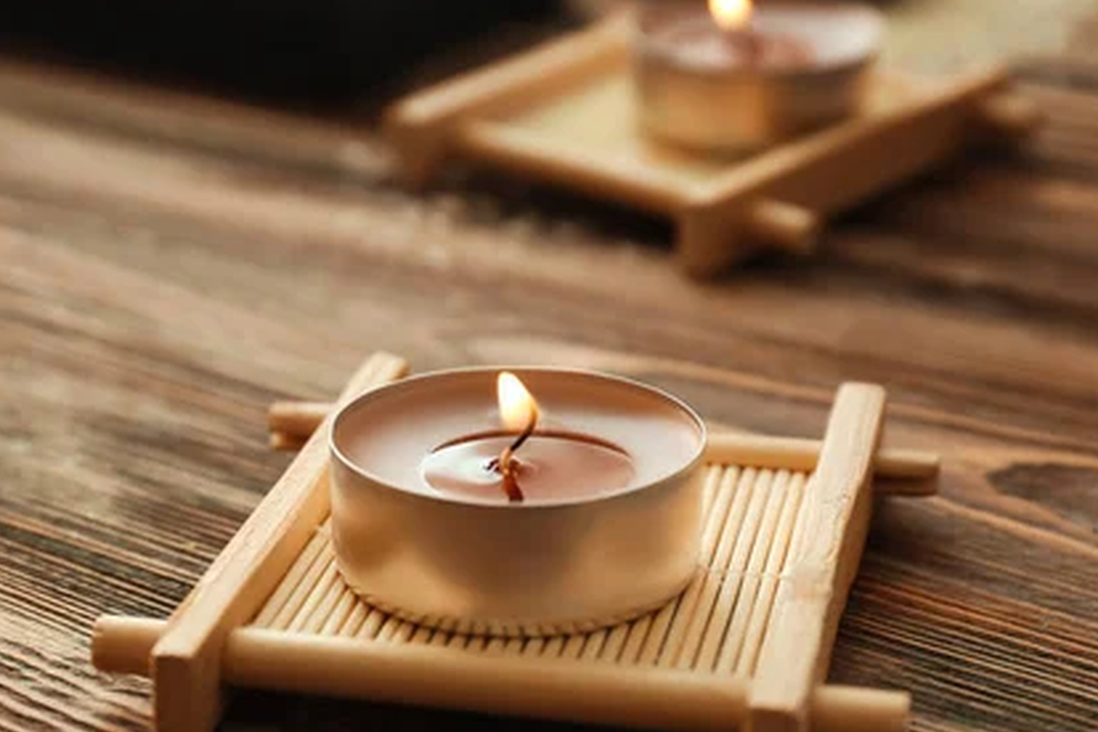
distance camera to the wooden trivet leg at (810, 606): 29.5 cm
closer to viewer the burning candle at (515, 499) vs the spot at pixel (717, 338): The burning candle at (515, 499)
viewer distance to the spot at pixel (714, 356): 39.5 cm
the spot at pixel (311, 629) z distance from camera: 30.4 cm
